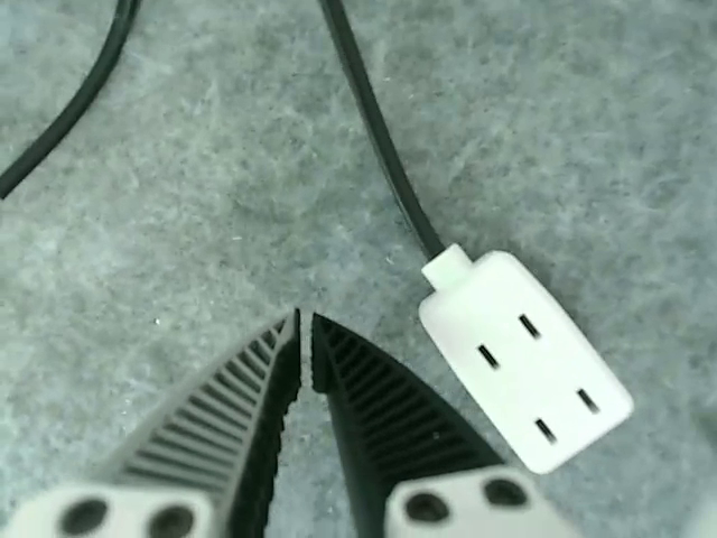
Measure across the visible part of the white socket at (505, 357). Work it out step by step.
Real size ≈ 3.0 cm
Opposite edges: (466, 388), (565, 312)
Apparent size = √((565 − 466)² + (388 − 312)²) = 125 px
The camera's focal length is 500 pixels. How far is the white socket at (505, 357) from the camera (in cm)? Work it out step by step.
Distance from the camera = focal length × real size / apparent size = 500 × 3.0 / 125 = 12.0 cm
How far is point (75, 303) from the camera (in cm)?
14.9
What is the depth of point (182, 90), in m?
0.146
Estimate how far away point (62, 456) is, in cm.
15.0
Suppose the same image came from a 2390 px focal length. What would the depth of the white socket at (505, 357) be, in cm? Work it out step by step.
Distance from the camera = focal length × real size / apparent size = 2390 × 3.0 / 125 = 57.4 cm
